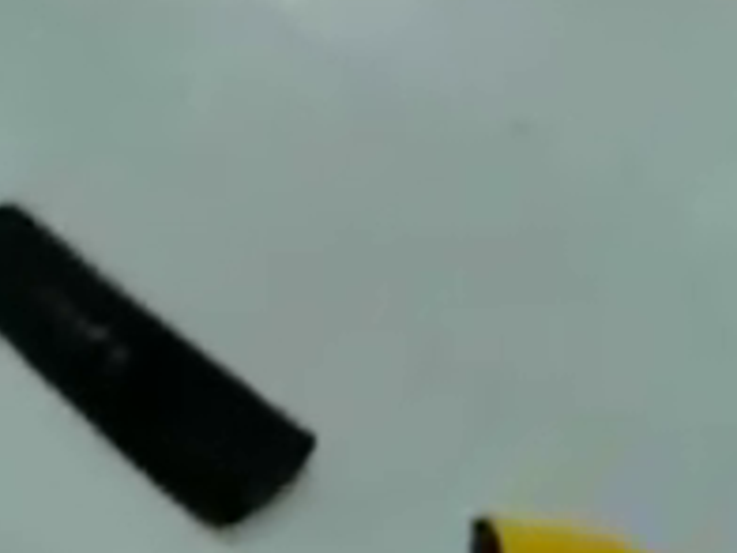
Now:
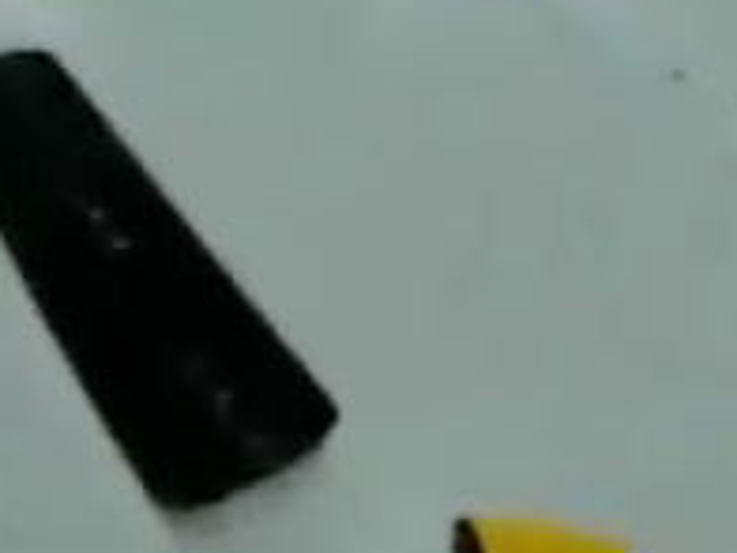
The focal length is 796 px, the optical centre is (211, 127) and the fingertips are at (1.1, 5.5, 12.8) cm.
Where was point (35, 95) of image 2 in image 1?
[13, 243]
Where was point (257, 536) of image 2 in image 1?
[270, 542]
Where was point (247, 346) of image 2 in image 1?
[227, 398]
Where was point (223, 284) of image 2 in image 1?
[199, 363]
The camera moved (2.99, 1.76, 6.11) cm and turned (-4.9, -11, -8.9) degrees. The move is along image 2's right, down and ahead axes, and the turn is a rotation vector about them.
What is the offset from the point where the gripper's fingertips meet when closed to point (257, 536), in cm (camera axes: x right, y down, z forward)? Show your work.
Same point in image 1: (270, 542)
Lens distortion: noticeable, but triangulation still works here
With the camera's turn undone = (270, 542) rotated by (4.9, 11, 8.9) degrees = (362, 484)
Parallax in x = 362 - 257 = 105 px
Pixels from centre = 362 - 211 = 151 px
Depth = (focal length * move right - pixels from centre * move ahead) / parallax = (796 * 2.99 - 151 * 6.11) / 105 = (2380.04 - 922.61) / 105 = 1457.43 / 105 = 13.9 cm
Right of the camera ≈ 0.9 cm
Down from the camera ≈ 7.9 cm
From the fingertips = (right, down, depth) - fingertips = (0.9, 7.9, 13.9) - (1.1, 5.5, 12.8) = (-0.2, 2.4, 1.1) cm
Would the fingertips close on that exact spot? no
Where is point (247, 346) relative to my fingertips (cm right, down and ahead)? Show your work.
Same point in image 1: (227, 398)
Lens distortion: small
With the camera's turn undone = (227, 398) rotated by (4.9, 11, 8.9) degrees = (342, 339)
Parallax in x = 342 - 247 = 95 px
Pixels from centre = 342 - 211 = 131 px
Depth = (focal length * move right - pixels from centre * move ahead) / parallax = (796 * 2.99 - 131 * 6.11) / 95 = (2380.04 - 800.41) / 95 = 1579.63 / 95 = 16.6 cm
Right of the camera = (x - centre x) * depth / focal length = (247 - 211) * 16.6 / 796 = 0.8 cm
Down from the camera = (y - centre y) * depth / focal length = (346 - 127) * 16.6 / 796 = 4.6 cm
From the fingertips = (right, down, depth) - fingertips = (0.8, 4.6, 16.6) - (1.1, 5.5, 12.8) = (-0.3, -0.9, 3.8) cm
Would the fingertips close on that exact spot? no
